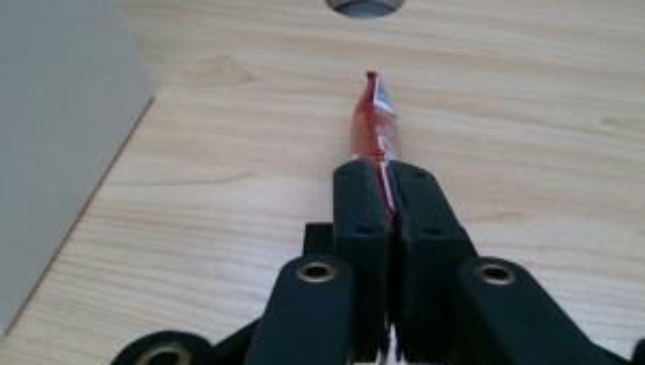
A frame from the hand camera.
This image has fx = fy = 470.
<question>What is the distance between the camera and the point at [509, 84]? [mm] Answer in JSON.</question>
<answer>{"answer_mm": 232}</answer>
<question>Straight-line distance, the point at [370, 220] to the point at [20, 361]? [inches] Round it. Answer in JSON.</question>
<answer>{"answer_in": 6}</answer>
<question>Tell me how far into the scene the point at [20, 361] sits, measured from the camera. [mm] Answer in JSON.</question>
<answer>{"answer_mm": 157}</answer>
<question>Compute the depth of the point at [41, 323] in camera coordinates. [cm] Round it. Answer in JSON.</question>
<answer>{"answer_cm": 16}</answer>
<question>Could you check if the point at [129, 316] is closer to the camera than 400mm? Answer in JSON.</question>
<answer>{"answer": true}</answer>
